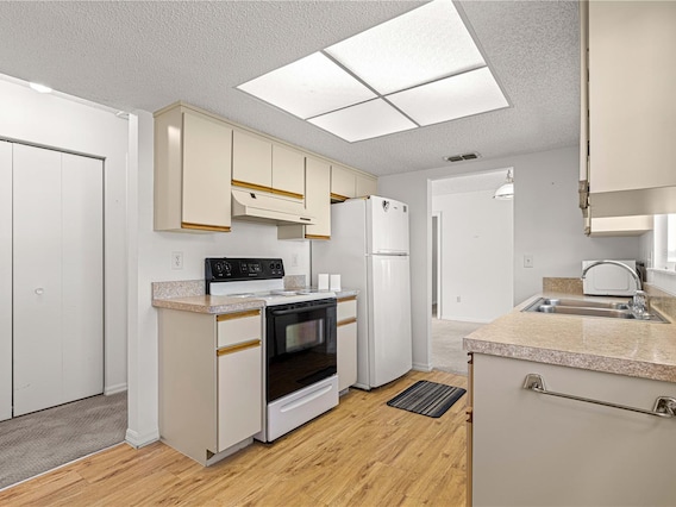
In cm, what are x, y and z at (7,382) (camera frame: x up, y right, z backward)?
(-93, -238, -263)

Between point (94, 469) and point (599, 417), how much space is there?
2.42 meters

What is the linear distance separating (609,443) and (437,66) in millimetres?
1754

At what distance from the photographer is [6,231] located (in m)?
2.64

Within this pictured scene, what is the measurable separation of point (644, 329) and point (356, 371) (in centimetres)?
226

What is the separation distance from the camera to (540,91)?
86.3 inches

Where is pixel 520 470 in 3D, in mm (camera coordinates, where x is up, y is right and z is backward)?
(-706, 592, -1249)

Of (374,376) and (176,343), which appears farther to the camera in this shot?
(374,376)

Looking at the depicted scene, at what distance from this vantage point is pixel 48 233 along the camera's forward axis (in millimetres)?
2866

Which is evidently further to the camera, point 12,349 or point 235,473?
point 12,349

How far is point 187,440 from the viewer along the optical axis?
7.27 ft

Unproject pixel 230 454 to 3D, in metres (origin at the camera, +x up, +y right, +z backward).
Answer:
(-1.21, -0.65, -2.24)

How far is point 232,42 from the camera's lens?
5.51 feet

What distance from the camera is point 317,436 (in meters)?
2.50

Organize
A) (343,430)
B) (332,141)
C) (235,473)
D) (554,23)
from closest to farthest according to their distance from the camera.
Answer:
(554,23)
(235,473)
(343,430)
(332,141)

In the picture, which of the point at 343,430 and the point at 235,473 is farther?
the point at 343,430

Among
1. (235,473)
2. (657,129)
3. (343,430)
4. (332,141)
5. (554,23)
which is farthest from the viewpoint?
(332,141)

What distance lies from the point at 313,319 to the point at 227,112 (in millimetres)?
1548

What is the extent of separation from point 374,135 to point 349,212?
0.78 metres

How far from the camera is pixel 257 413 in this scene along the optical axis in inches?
91.3

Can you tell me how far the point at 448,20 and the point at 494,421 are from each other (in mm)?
1577

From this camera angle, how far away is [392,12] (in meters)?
1.50

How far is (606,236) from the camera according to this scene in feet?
10.3
